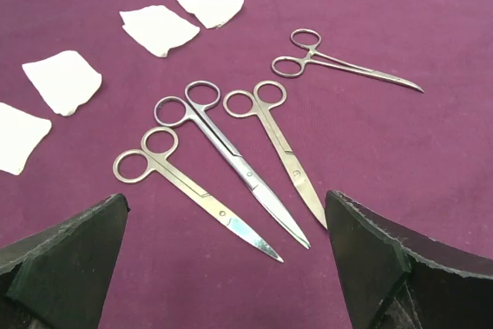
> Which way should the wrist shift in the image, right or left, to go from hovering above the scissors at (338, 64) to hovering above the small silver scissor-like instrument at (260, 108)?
left
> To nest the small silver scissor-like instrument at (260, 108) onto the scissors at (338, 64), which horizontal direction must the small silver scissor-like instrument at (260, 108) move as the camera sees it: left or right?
right
